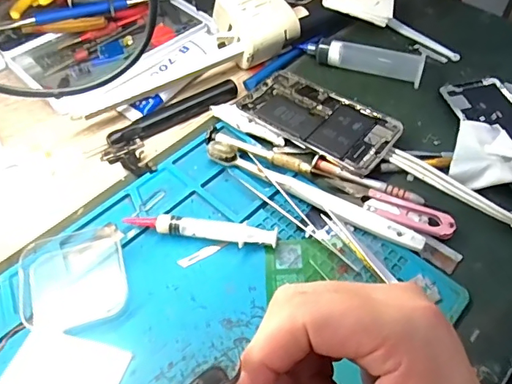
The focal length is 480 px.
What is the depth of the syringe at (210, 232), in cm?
34.7
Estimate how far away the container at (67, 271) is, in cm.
31.9
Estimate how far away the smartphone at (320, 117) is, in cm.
42.8
